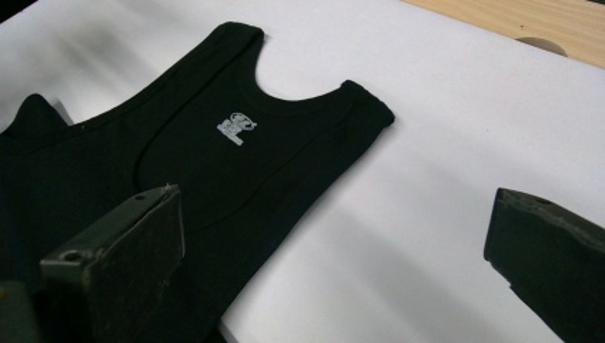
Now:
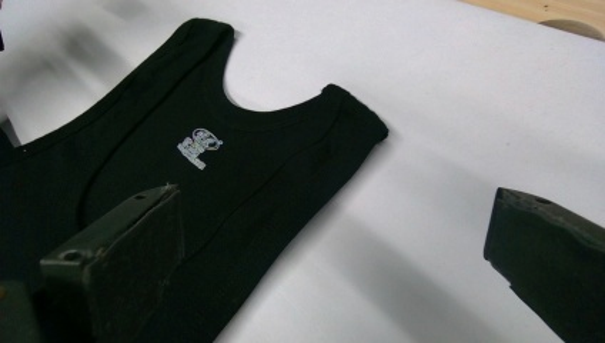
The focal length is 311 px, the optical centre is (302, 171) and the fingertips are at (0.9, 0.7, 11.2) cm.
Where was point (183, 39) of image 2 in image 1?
[218, 39]
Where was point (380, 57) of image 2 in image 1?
[388, 60]
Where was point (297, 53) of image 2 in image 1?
[319, 54]
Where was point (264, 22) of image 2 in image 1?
[290, 27]
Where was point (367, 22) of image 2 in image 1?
[377, 31]
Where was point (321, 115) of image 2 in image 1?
[340, 104]
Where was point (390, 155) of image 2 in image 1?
[395, 136]
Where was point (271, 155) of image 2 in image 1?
[299, 134]
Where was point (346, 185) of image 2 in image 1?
[357, 160]
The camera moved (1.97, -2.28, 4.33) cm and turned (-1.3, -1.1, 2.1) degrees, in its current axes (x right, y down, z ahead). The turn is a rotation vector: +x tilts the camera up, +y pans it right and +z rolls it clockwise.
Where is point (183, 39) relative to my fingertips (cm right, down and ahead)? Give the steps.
In image 1: (218, 39)
Lens distortion: small
Without the rotation = (218, 39) rotated by (1.3, 1.1, -2.1) degrees = (219, 34)
Parallax in x = 219 - 183 = 36 px
Pixels from centre = 219 - 302 = -83 px
Depth = (focal length * move right - pixels from centre * move ahead) / parallax = (311 * 1.97 - (-83) * 4.33) / 36 = (612.67 - (-359.39)) / 36 = 972.06 / 36 = 27.0 cm
Right of the camera = (x - centre x) * depth / focal length = (183 - 302) * 27.0 / 311 = -10.3 cm
Down from the camera = (y - centre y) * depth / focal length = (39 - 171) * 27.0 / 311 = -11.5 cm
Offset = (right, down, depth) - fingertips = (-10.3, -11.5, 27.0) - (0.9, 0.7, 11.2) = (-11.2, -12.2, 15.8) cm
If I closed now, would that point be between the fingertips? no
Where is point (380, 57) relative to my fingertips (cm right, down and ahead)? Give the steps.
In image 1: (388, 60)
Lens distortion: small
Without the rotation = (388, 60) rotated by (1.3, 1.1, -2.1) degrees = (391, 48)
Parallax in x = 391 - 380 = 11 px
Pixels from centre = 391 - 302 = 89 px
Depth = (focal length * move right - pixels from centre * move ahead) / parallax = (311 * 1.97 - 89 * 4.33) / 11 = (612.67 - 385.37) / 11 = 227.3 / 11 = 20.7 cm
Right of the camera = (x - centre x) * depth / focal length = (380 - 302) * 20.7 / 311 = 5.2 cm
Down from the camera = (y - centre y) * depth / focal length = (57 - 171) * 20.7 / 311 = -7.6 cm
Offset = (right, down, depth) - fingertips = (5.2, -7.6, 20.7) - (0.9, 0.7, 11.2) = (4.3, -8.3, 9.5) cm
If I closed now, would that point be between the fingertips? no
